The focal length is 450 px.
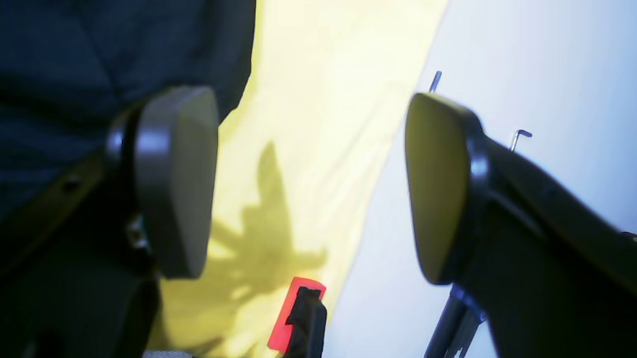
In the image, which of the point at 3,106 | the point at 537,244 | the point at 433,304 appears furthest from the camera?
the point at 433,304

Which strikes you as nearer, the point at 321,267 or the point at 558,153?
the point at 321,267

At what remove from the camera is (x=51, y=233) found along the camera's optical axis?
0.215ft

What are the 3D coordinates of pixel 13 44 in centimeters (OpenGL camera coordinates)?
(-14.5, 6.3, -20.4)

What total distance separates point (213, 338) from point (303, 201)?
0.11m

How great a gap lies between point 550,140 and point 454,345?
22.1 cm

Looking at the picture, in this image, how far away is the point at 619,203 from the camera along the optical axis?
0.56 metres

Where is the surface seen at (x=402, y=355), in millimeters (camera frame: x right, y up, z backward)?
(73, -153, -412)

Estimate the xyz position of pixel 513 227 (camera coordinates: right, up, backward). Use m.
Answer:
(0.033, -0.008, -0.078)

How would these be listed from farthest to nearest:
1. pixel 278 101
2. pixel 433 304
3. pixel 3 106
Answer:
pixel 433 304, pixel 278 101, pixel 3 106

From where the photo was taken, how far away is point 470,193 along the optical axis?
0.08 metres

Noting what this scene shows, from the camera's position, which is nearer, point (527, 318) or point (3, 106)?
point (527, 318)

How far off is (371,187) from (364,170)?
0.051 ft

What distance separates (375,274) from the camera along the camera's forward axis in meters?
0.38

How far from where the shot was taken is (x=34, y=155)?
0.739 feet

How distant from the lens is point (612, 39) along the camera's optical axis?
483 millimetres

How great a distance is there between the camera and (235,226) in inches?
11.77

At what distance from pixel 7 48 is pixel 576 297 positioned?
0.793 ft

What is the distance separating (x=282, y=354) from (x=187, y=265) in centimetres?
25.6

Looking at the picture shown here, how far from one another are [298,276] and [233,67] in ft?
0.52

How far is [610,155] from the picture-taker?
52.7cm

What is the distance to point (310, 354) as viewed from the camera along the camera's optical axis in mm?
311

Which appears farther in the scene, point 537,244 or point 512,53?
point 512,53
